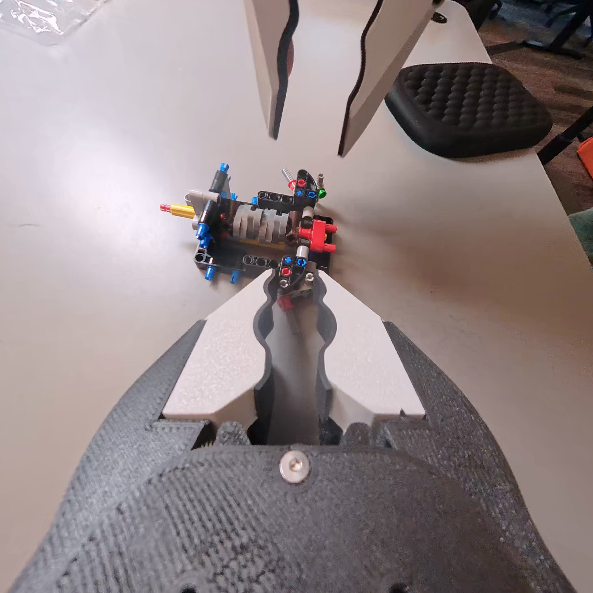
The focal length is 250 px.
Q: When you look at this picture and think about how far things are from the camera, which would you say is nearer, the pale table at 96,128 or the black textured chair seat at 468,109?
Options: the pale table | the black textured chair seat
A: the pale table
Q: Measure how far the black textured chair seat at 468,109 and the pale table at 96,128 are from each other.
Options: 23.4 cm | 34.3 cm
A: 34.3 cm
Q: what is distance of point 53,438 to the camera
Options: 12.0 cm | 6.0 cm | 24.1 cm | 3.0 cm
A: 12.0 cm
